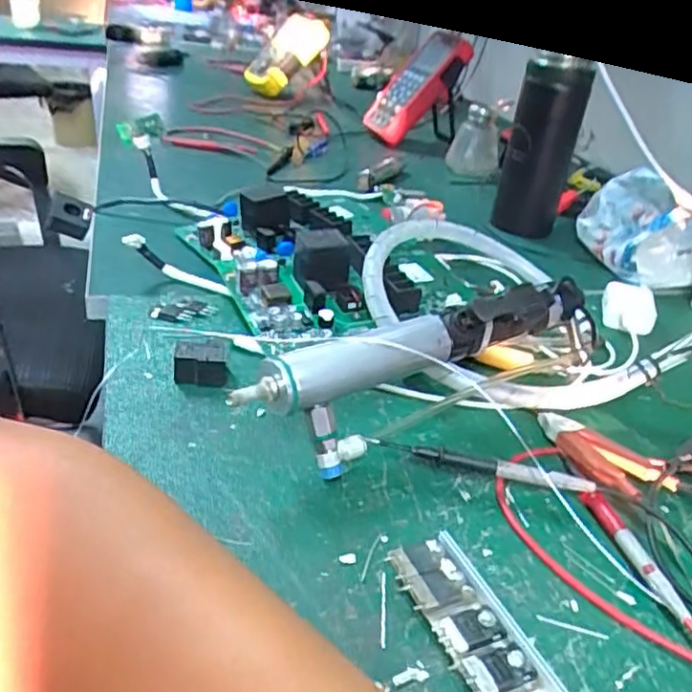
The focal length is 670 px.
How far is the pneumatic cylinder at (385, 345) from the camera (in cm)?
39.9
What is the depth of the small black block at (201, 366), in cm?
42.8
